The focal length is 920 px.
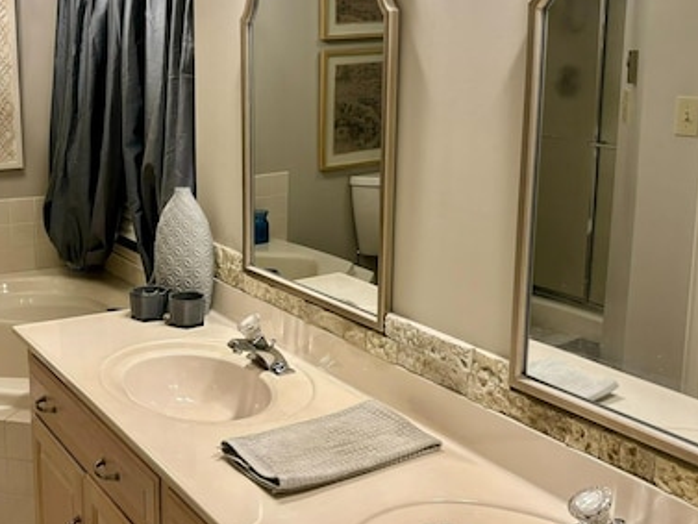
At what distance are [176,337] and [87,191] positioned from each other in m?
1.29

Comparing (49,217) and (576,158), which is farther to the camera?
(49,217)

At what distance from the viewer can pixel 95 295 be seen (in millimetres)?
3507

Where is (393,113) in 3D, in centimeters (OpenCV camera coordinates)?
(9, -29, 180)

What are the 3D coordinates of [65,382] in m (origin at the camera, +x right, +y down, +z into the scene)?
(-0.64, 0.27, 2.03)

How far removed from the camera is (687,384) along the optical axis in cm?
139

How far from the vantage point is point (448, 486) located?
5.10ft

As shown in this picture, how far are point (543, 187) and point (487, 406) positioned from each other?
406mm

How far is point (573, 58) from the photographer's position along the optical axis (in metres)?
1.46

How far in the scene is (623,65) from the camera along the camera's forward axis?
140 cm

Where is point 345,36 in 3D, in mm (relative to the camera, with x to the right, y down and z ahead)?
(-9, -478, 1935)

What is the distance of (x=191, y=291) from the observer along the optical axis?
244cm

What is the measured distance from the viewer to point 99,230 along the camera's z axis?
336 centimetres

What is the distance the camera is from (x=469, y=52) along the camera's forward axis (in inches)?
64.5

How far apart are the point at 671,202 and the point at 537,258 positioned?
0.25 meters

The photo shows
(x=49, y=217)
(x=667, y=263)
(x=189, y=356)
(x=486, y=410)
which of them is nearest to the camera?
(x=667, y=263)

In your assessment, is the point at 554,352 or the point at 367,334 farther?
the point at 367,334

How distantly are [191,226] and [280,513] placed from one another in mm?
1171

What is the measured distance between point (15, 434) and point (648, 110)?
6.42ft

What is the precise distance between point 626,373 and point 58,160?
103 inches

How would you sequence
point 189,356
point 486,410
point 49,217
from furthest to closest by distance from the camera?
point 49,217, point 189,356, point 486,410

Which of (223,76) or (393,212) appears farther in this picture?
(223,76)

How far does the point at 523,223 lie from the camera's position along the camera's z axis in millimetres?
1565
